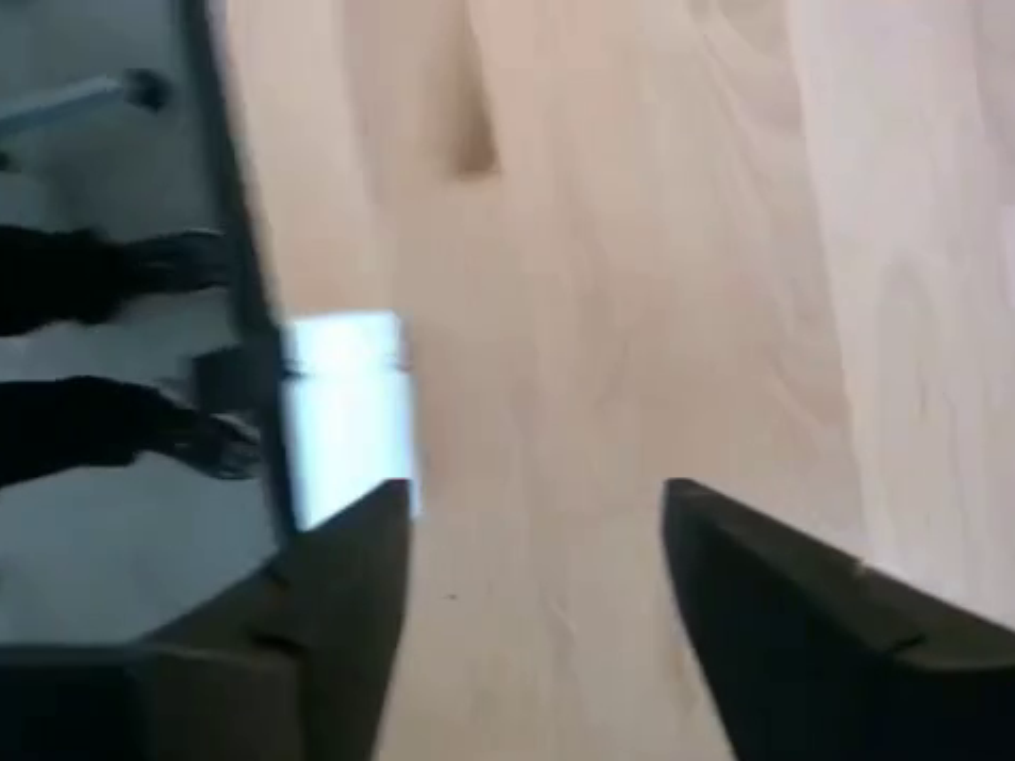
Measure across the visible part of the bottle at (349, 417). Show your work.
Real size ≈ 4.9 cm
Edge pixels: (286, 423), (411, 413)
Size in pixels = sqrt((411 - 286)^2 + (423 - 413)^2) = 125 px
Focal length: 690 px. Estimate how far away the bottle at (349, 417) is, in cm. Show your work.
Distance = focal length * real size / size in pixels = 690 * 4.9 / 125 = 27.0 cm
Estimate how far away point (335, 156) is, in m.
0.254
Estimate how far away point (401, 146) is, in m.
0.248
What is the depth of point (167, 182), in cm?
105.8
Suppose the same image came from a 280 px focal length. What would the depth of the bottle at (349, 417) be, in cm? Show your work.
Distance = focal length * real size / size in pixels = 280 * 4.9 / 125 = 11.0 cm
